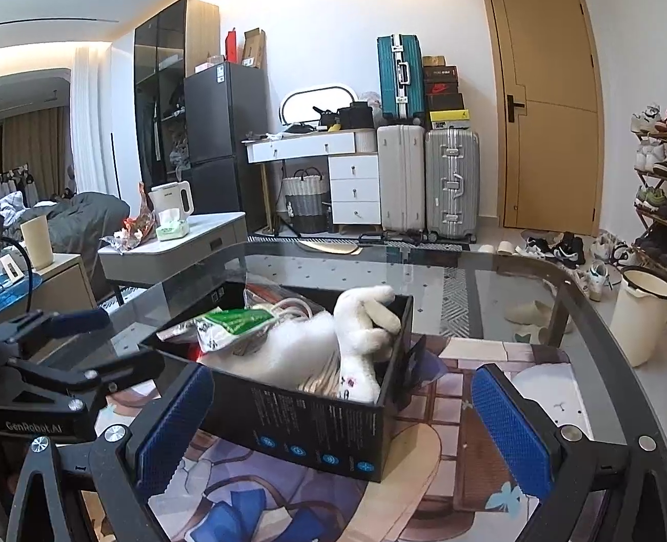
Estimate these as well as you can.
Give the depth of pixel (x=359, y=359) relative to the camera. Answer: Around 18 cm
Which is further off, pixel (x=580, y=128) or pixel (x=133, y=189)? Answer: Pixel (x=133, y=189)
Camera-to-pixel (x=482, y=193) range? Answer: Around 219 cm
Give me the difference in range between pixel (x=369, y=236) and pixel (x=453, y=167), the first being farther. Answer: Around 34 cm
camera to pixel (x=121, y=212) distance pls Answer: Around 168 cm
